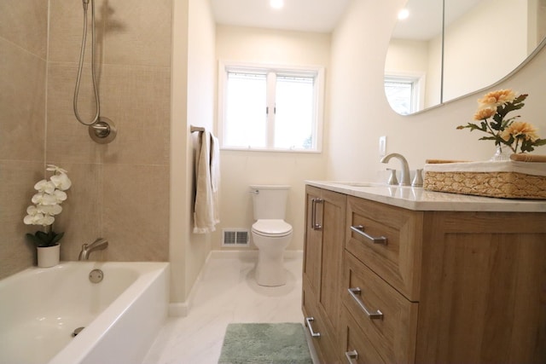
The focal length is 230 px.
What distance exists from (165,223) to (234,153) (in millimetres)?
1157

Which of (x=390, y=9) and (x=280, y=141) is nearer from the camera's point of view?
(x=390, y=9)

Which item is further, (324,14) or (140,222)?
(324,14)

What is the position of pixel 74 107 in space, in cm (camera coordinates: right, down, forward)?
(-108, -40, 126)

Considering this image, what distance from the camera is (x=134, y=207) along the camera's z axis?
1427mm

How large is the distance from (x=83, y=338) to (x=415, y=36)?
6.28 feet

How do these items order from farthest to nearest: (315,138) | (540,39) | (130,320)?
(315,138) → (130,320) → (540,39)

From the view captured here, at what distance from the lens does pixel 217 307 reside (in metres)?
1.60

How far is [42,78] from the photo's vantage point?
1321 mm

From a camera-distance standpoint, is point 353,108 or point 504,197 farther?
point 353,108

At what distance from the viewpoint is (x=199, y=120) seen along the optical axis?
1785 mm

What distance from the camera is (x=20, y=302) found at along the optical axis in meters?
1.14

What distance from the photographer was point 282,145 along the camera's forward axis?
2555 mm

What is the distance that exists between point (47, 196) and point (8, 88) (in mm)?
550

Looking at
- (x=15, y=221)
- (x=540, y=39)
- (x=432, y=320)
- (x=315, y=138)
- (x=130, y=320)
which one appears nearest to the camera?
(x=432, y=320)

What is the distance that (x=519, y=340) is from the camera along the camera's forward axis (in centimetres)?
52

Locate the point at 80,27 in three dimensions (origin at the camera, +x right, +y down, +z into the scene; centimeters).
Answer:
(-114, -91, 136)

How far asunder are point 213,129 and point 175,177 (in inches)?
42.2

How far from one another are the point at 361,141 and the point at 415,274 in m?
1.42

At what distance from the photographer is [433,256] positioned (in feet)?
1.61

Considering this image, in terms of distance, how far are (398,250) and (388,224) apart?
0.22 feet

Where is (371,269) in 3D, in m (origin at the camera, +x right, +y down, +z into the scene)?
(0.28, 0.25, 0.66)

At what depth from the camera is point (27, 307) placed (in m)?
1.16
